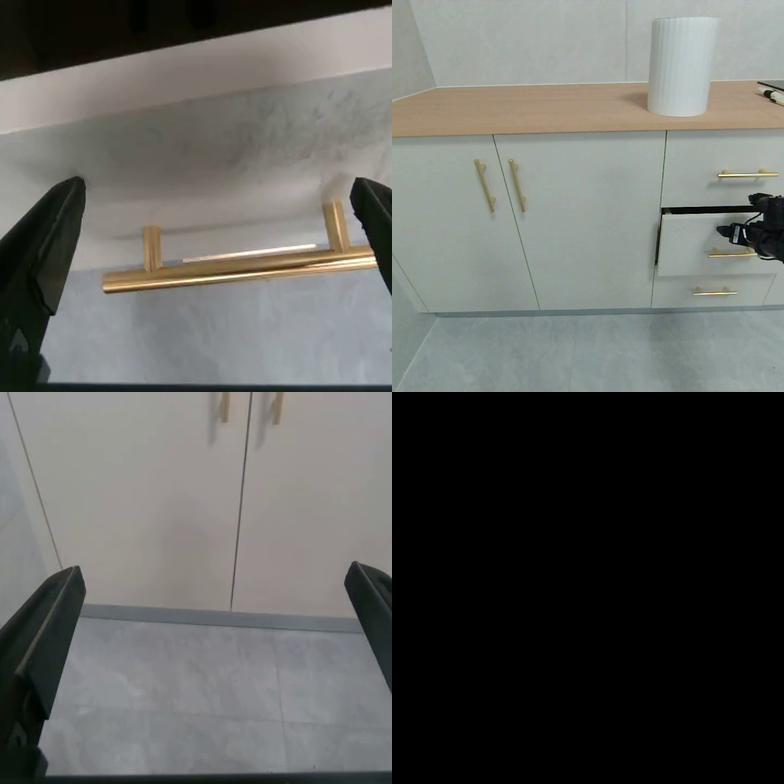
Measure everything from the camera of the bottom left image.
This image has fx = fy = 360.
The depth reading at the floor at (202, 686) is 34.1 inches.
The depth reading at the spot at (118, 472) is 25.8 inches.
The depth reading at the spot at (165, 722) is 31.3 inches.
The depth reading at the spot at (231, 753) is 29.4 inches.
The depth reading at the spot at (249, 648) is 37.5 inches.
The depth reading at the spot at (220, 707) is 32.5 inches.
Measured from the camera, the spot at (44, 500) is 27.5 inches away.
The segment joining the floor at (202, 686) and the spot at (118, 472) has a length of 20.7 inches.
